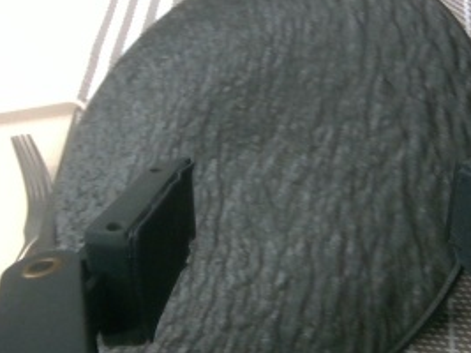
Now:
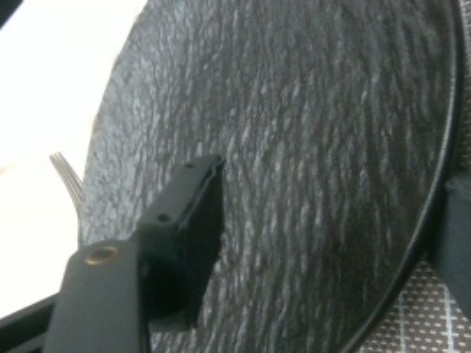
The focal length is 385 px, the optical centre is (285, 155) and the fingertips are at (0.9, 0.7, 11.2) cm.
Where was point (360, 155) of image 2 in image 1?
[395, 201]
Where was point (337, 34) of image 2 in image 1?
[377, 97]
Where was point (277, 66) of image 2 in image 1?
[310, 108]
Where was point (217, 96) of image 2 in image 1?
[238, 120]
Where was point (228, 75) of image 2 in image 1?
[253, 103]
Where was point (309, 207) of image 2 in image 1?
[340, 237]
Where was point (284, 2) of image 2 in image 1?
[323, 56]
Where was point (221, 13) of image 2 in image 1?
[251, 45]
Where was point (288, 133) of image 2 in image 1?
[319, 169]
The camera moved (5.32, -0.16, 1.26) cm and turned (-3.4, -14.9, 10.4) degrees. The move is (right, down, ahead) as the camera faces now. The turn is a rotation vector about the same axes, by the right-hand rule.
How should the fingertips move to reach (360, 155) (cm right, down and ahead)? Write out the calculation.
In image 1: (395, 201)
Lens distortion: small
Without the rotation = (395, 201) rotated by (3.4, 14.9, -10.4) degrees = (519, 149)
Disparity in x = 519 - 360 = 159 px
Pixels from centre = 519 - 285 = 234 px
Depth = (focal length * move right - pixels from centre * move ahead) / disparity = (385 * 5.32 - 234 * 1.26) / 159 = (2048.2 - 294.84) / 159 = 1753.36 / 159 = 11.0 cm
Right of the camera = (x - centre x) * depth / focal length = (360 - 285) * 11.0 / 385 = 2.1 cm
Down from the camera = (y - centre y) * depth / focal length = (155 - 155) * 11.0 / 385 = 0.0 cm
From the fingertips = (right, down, depth) - fingertips = (2.1, 0.0, 11.0) - (0.9, 0.7, 11.2) = (1.2, -0.7, -0.2) cm
If I closed now, would that point be between the fingertips? yes
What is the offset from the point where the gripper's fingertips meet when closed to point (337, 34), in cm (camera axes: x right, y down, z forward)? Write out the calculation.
In image 1: (377, 97)
Lens distortion: small
Without the rotation = (377, 97) rotated by (3.4, 14.9, -10.4) degrees = (478, 39)
Disparity in x = 478 - 337 = 141 px
Pixels from centre = 478 - 285 = 193 px
Depth = (focal length * move right - pixels from centre * move ahead) / disparity = (385 * 5.32 - 193 * 1.26) / 141 = (2048.2 - 243.18) / 141 = 1805.02 / 141 = 12.8 cm
Right of the camera = (x - centre x) * depth / focal length = (337 - 285) * 12.8 / 385 = 1.7 cm
Down from the camera = (y - centre y) * depth / focal length = (34 - 155) * 12.8 / 385 = -4.0 cm
From the fingertips = (right, down, depth) - fingertips = (1.7, -4.0, 12.8) - (0.9, 0.7, 11.2) = (0.8, -4.7, 1.6) cm
If I closed now, would that point be between the fingertips? no
